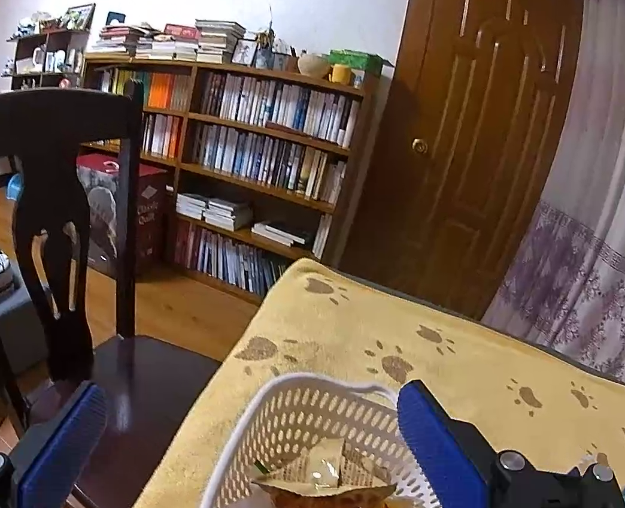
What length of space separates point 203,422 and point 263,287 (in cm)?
158.7

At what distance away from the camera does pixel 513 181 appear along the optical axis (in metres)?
1.533

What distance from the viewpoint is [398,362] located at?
40.1 cm

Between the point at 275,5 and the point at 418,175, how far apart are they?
109.9cm

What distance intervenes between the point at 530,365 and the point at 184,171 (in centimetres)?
170.8

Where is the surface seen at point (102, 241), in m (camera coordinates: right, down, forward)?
(-1.023, -0.078, 1.604)

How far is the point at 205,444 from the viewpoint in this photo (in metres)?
0.230

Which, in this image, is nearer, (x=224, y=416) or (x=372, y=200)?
(x=224, y=416)

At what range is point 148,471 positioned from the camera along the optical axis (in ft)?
1.521

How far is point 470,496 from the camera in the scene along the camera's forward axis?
0.065 meters

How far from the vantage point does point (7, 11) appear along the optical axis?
6.336ft

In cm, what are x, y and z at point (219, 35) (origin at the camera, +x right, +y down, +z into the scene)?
(-38.0, -101.5, 144.1)

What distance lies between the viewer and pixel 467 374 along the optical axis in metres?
0.426

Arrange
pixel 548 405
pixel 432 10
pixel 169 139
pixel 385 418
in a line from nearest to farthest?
pixel 385 418 < pixel 548 405 < pixel 432 10 < pixel 169 139

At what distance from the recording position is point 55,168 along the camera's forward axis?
1.523 ft

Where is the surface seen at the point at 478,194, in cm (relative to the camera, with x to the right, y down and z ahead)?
(79.1, -28.6, 160.4)

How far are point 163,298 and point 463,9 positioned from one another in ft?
6.584

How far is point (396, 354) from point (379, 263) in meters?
1.442

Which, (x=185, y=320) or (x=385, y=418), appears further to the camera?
(x=185, y=320)

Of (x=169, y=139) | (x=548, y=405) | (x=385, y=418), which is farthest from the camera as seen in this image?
(x=169, y=139)

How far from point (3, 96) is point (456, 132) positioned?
165.9cm

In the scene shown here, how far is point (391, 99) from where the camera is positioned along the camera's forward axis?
157.6 centimetres

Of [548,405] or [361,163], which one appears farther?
[361,163]
